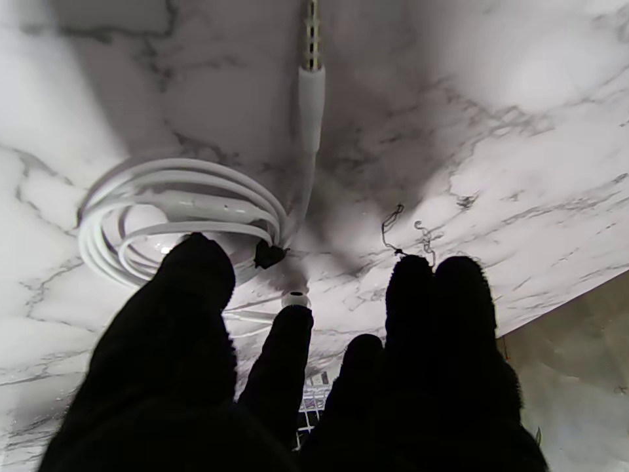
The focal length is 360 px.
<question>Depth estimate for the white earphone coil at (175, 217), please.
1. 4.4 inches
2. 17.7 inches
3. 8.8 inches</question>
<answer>1</answer>
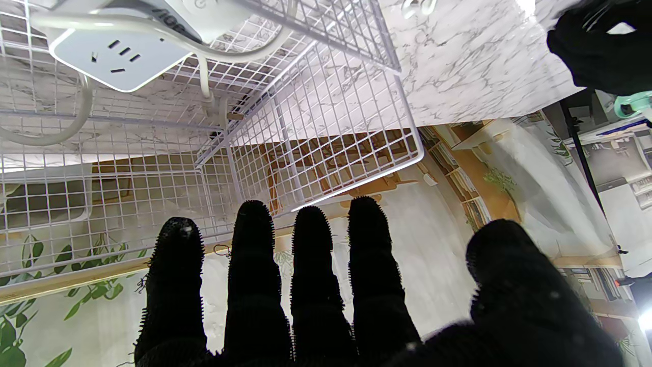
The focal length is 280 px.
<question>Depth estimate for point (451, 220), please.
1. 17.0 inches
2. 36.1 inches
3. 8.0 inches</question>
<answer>2</answer>
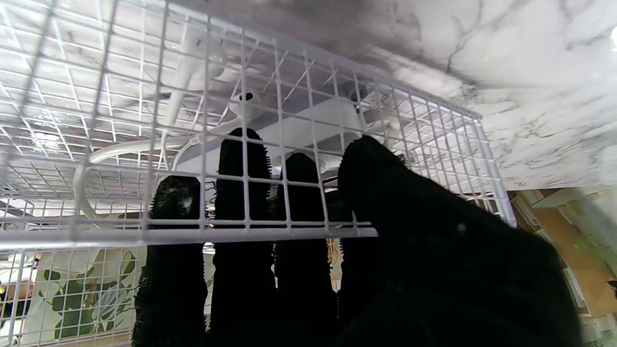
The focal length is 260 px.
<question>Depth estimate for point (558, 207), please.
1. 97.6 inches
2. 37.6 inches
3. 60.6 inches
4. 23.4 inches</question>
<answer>2</answer>
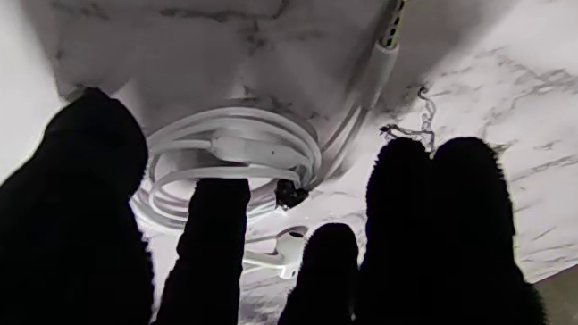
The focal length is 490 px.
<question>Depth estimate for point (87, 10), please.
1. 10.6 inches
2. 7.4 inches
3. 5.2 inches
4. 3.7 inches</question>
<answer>4</answer>
